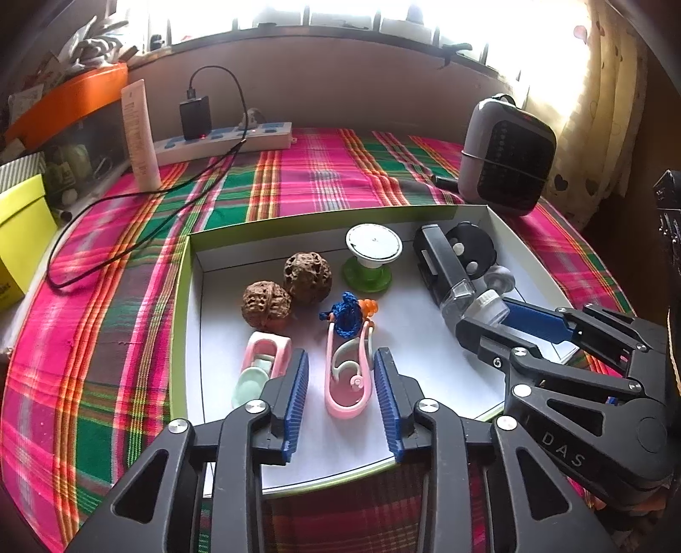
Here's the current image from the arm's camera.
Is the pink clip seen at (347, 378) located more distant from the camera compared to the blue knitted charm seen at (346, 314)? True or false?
false
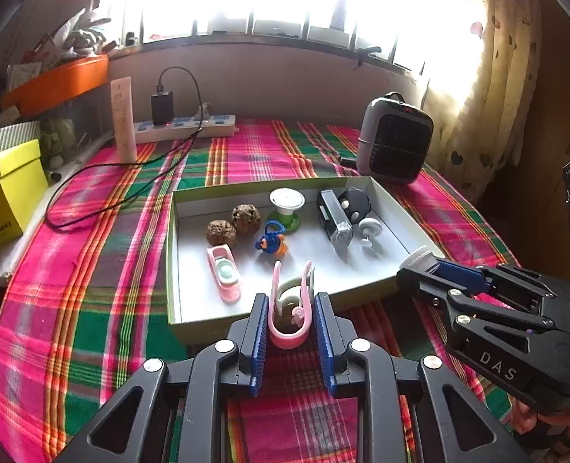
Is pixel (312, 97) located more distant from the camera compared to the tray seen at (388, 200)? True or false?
true
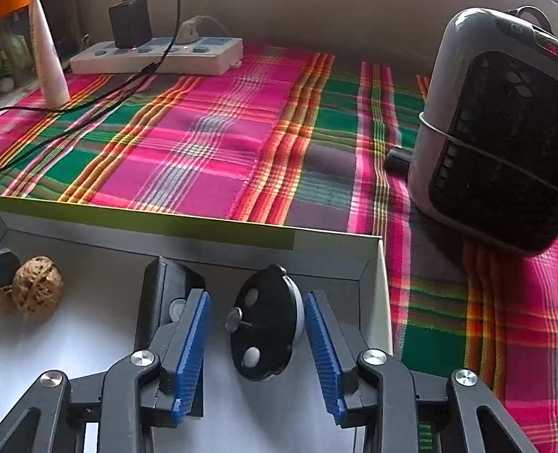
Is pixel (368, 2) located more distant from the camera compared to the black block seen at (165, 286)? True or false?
true
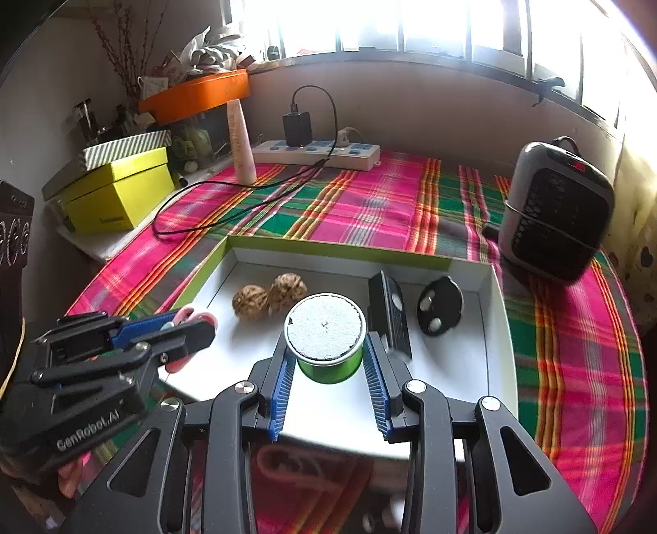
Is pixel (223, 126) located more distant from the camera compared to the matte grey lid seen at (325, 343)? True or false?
true
